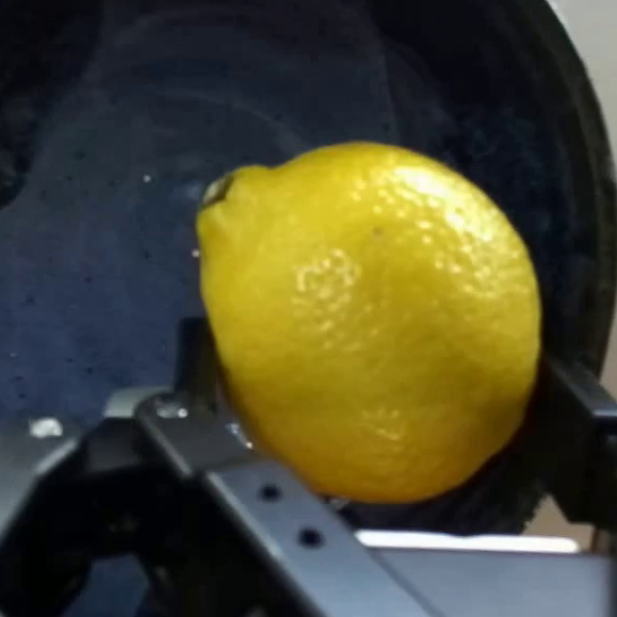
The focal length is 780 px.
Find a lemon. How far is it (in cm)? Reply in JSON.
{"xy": [368, 277], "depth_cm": 13.8}
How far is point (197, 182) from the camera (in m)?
0.214
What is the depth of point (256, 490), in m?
0.095
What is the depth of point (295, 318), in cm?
13.9
